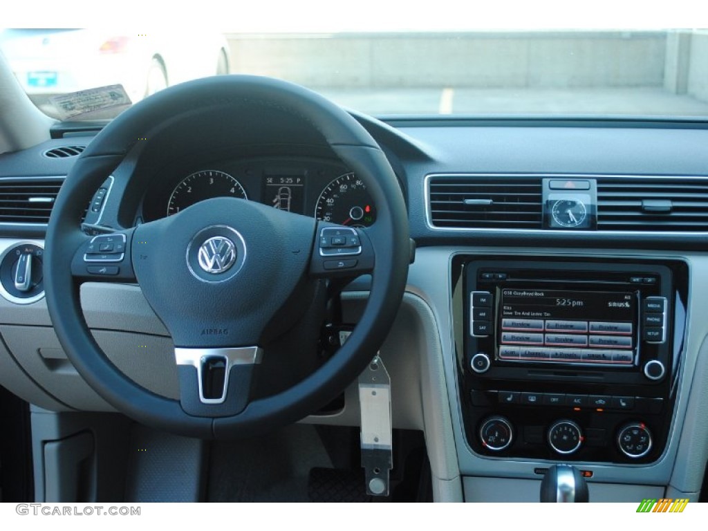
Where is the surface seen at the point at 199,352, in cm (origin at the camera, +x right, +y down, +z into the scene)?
(-29, 16, 143)

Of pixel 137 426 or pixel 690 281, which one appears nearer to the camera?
pixel 690 281

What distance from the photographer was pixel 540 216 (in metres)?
1.84

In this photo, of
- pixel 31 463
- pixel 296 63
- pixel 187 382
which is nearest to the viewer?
pixel 187 382

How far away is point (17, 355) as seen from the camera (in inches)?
82.9

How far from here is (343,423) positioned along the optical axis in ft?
7.02

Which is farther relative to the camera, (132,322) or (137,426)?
(137,426)

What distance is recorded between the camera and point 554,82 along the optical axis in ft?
8.71

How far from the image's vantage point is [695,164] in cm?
188

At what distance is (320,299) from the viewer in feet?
5.33

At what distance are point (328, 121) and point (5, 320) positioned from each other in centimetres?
113

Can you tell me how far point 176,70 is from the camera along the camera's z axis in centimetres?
274

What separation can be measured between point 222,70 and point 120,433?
1.37m

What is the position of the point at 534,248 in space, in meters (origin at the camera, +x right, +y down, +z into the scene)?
(0.43, -0.04, 1.84)

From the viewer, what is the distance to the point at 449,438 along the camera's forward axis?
1.95 meters

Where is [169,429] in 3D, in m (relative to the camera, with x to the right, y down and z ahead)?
(-0.34, 0.30, 1.44)

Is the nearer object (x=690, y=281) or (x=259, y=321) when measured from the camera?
(x=259, y=321)

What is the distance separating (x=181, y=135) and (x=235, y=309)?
1.95 ft

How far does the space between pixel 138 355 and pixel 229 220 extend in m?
0.62

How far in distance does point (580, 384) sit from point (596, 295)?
0.23 meters

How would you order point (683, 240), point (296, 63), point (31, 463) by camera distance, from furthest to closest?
point (296, 63) > point (31, 463) > point (683, 240)

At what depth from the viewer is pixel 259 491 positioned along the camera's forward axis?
2613 millimetres

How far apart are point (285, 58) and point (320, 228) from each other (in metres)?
1.72
